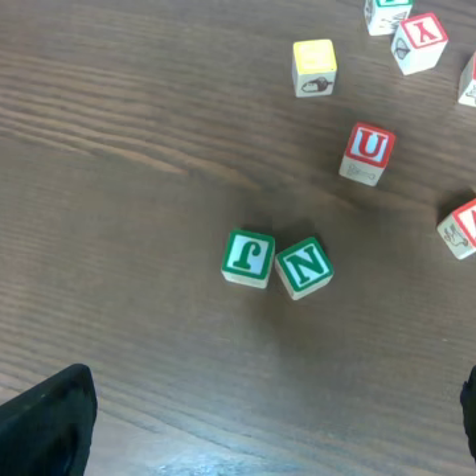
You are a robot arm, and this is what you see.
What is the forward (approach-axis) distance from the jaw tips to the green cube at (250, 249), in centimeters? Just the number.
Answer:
17.9
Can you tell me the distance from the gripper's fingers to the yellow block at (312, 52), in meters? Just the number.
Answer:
0.293
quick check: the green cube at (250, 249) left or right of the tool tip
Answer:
left
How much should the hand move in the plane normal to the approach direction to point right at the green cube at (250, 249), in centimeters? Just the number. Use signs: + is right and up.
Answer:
[-1.6, -5.8]
